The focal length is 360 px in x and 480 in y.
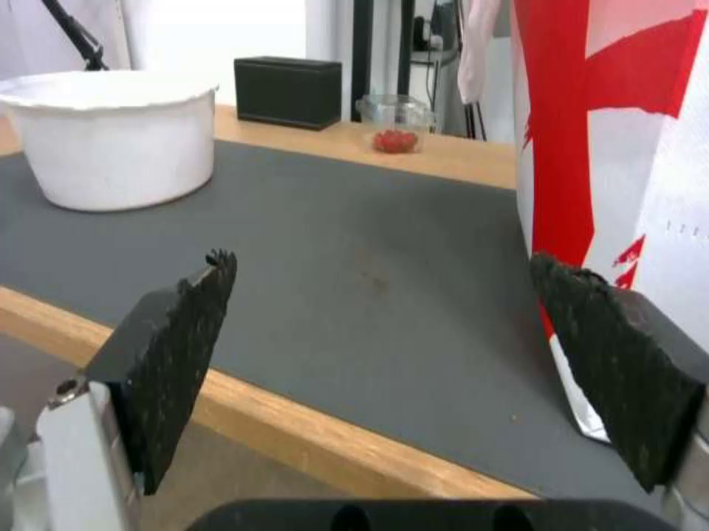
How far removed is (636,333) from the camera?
0.083 meters

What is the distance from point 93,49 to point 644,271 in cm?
105.8

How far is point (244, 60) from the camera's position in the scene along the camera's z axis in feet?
2.469

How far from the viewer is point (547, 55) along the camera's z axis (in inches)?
8.56

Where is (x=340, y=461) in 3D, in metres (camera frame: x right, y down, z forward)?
(-0.008, 0.084, 0.201)

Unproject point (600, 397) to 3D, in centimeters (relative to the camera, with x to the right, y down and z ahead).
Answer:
(6.6, 2.7, 9.6)

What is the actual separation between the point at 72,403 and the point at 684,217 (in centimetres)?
22.9

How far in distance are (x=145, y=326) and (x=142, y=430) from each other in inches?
0.72

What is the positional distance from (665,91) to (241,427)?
25.7cm

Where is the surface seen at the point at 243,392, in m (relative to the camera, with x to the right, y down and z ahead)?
(-0.069, 0.061, 0.222)

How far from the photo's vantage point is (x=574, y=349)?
0.346 ft

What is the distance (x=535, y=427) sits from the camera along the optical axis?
20.8cm

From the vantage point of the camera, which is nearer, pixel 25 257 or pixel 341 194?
pixel 25 257

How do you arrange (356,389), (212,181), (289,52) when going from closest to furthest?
(356,389) → (212,181) → (289,52)

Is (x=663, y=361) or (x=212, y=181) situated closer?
(x=663, y=361)

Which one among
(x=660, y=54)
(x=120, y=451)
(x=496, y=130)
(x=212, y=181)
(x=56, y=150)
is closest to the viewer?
(x=120, y=451)

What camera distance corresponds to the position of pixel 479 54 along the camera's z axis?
25.7 cm

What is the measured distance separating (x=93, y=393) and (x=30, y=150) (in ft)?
1.443

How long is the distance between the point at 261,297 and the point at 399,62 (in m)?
1.301

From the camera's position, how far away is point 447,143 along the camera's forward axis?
715 mm

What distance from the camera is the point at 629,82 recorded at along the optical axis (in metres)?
0.171

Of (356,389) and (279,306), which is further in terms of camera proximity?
(279,306)

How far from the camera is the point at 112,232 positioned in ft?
1.218
